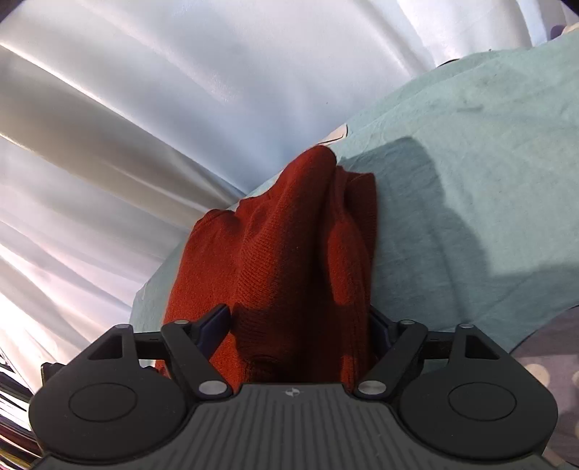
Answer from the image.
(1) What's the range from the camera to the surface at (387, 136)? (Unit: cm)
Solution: The depth is 23.7 cm.
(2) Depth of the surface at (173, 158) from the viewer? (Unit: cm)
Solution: About 43.7 cm from the camera.
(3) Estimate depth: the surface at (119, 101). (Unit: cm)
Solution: Depth: 33.3 cm.
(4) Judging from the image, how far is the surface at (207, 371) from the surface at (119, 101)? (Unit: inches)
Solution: I get 18.4 in.
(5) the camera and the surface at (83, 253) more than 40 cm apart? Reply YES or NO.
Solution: YES
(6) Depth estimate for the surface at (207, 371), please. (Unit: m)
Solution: The surface at (207, 371) sits about 0.061 m away.
